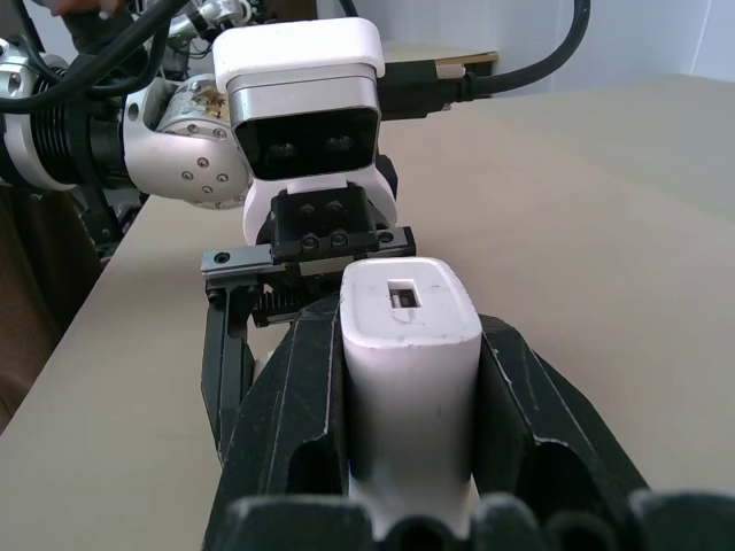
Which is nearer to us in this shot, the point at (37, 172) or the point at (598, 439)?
the point at (598, 439)
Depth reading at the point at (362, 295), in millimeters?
~81 millimetres
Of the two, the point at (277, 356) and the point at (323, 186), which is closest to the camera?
the point at (277, 356)
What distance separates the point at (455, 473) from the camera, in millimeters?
~76 millimetres
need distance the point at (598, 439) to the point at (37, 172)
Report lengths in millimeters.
~268 millimetres
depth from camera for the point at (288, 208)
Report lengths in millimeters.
~158 millimetres
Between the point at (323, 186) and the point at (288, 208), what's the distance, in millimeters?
~17 millimetres
